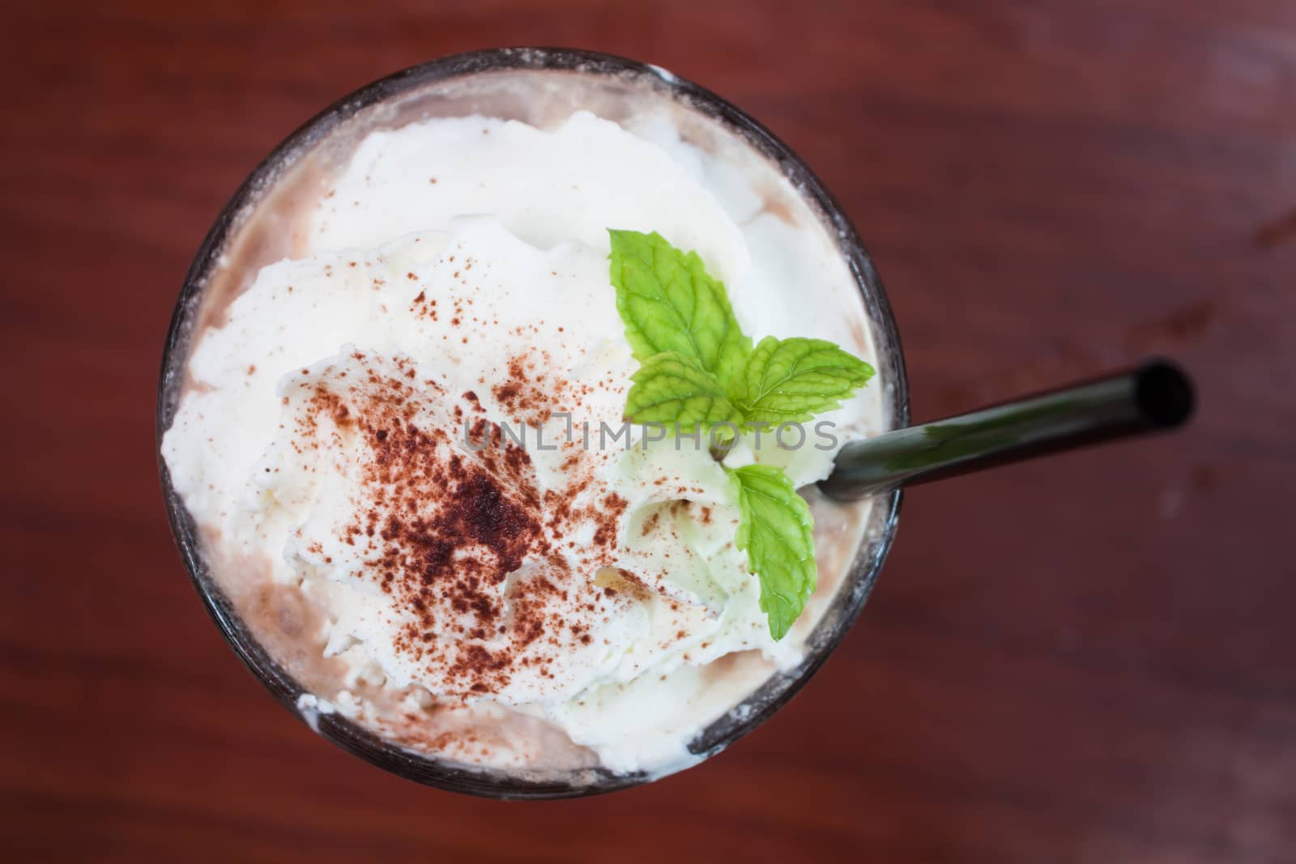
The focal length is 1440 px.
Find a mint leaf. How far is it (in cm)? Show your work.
Position in the image: (777, 542)
Edge pixels: (760, 464), (786, 634)
Size in pixels = √((786 - 760)² + (634 - 464)²) = 172 px
Real size ≈ 1.8 cm
Depth = focal length × real size / size in pixels = 1440 × 1.8 / 172 = 15.1 cm
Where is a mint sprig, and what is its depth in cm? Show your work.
Position in the image: (729, 393)
Edge pixels: (643, 233), (814, 583)
Size in pixels = √((814 - 643)² + (583 - 233)²) = 390 px
Real size ≈ 4.1 cm
Depth = focal length × real size / size in pixels = 1440 × 4.1 / 390 = 15.1 cm
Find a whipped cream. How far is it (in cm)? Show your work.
Position in the image: (505, 433)
Edge pixels: (437, 122), (603, 764)
Size in pixels = √((603 - 437)² + (764 - 122)²) = 663 px
Real size ≈ 7.4 cm
Depth = focal length × real size / size in pixels = 1440 × 7.4 / 663 = 16.1 cm
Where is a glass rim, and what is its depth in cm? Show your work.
Position in the image: (854, 572)
Edge pixels: (460, 789), (611, 58)
Size in pixels = √((611 - 460)² + (789 - 58)²) = 746 px
Real size ≈ 9.0 cm
Depth = focal length × real size / size in pixels = 1440 × 9.0 / 746 = 17.4 cm
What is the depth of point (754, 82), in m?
0.22
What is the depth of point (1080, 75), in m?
0.23
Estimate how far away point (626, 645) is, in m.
0.16
